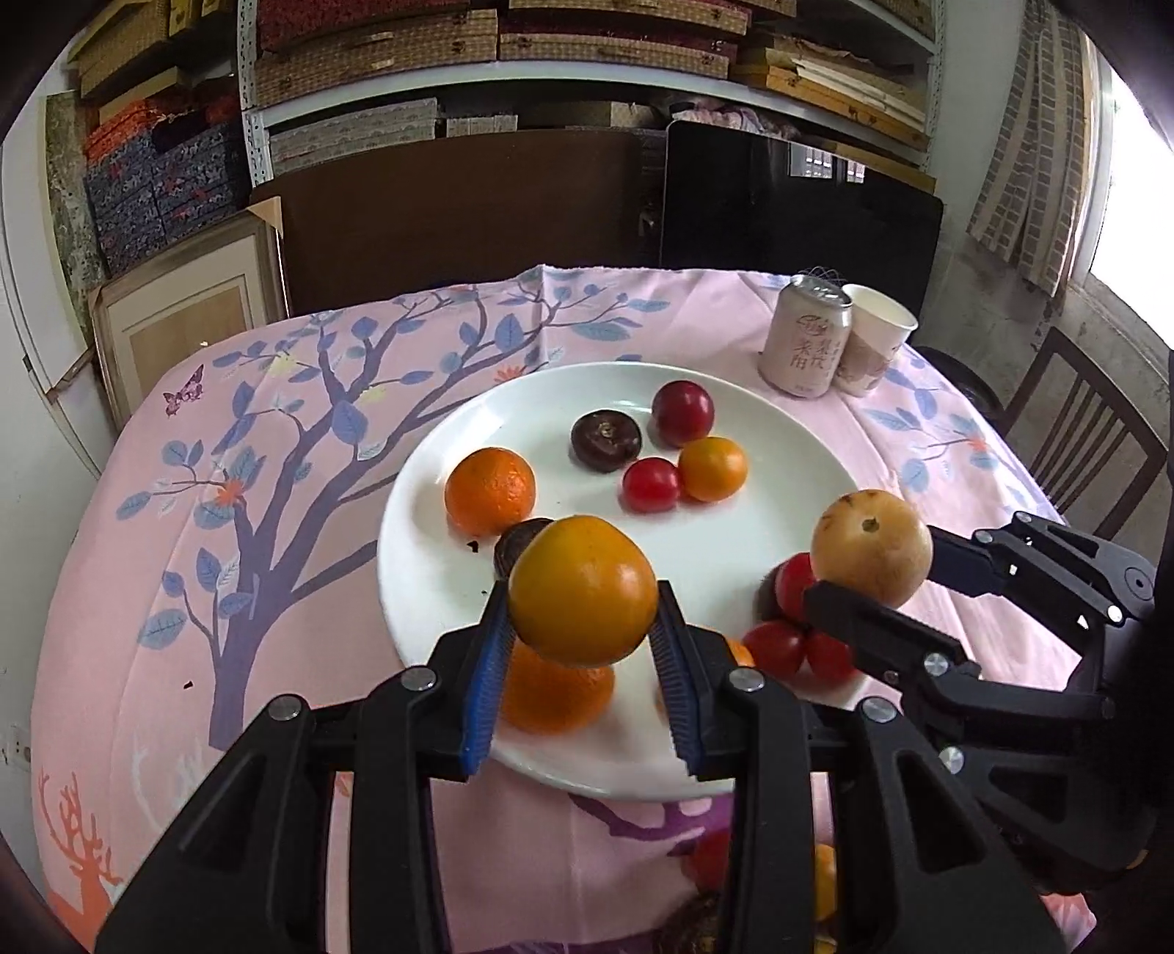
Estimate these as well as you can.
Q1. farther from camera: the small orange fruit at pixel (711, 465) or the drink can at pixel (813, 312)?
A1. drink can

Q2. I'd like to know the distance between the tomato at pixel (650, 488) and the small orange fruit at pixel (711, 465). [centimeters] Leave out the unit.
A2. 4

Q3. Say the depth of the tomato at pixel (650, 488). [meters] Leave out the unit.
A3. 0.23

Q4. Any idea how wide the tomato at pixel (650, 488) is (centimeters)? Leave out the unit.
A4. 3

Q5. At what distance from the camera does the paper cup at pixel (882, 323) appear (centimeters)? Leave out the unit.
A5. 28

